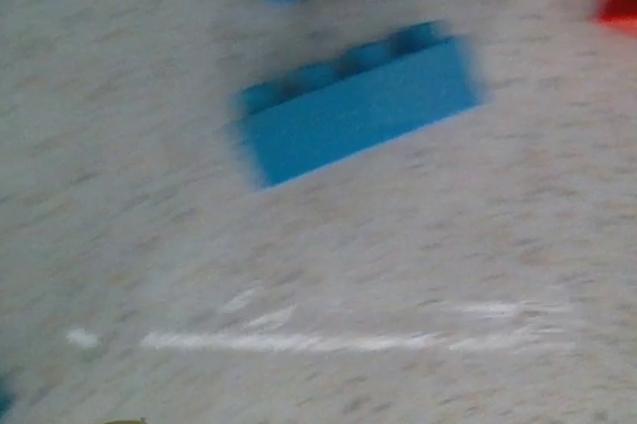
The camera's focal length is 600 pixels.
A ruler laid along the blue brick would read about six centimetres.
